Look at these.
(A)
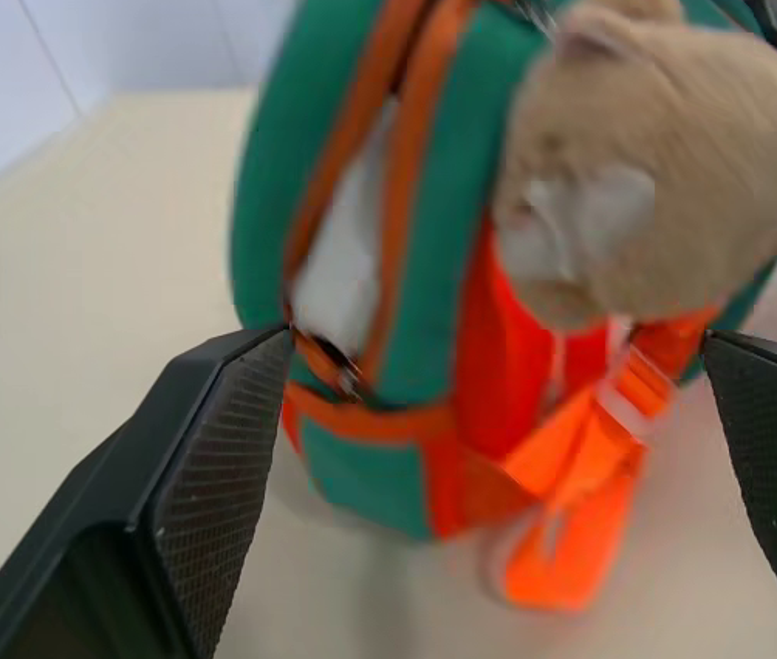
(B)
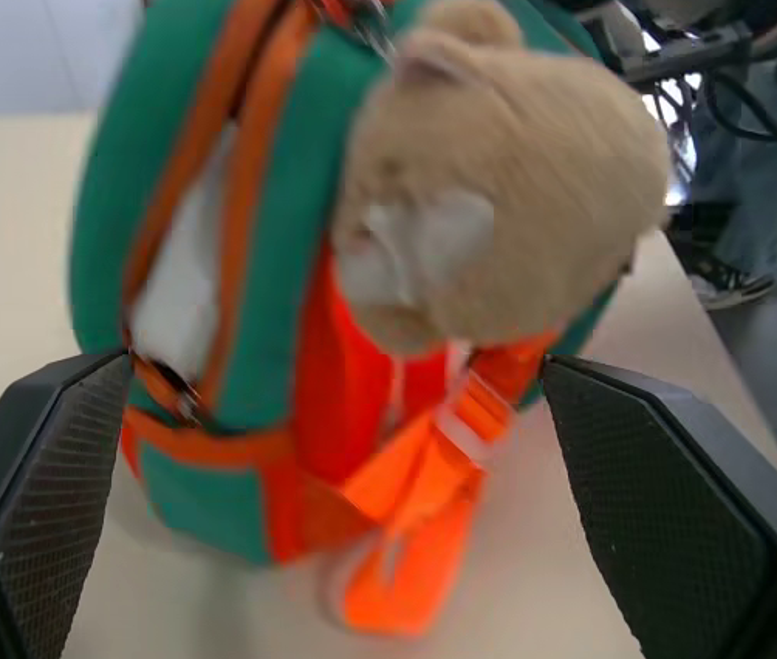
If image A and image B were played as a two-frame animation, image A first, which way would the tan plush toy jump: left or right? left
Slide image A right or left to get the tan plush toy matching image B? left
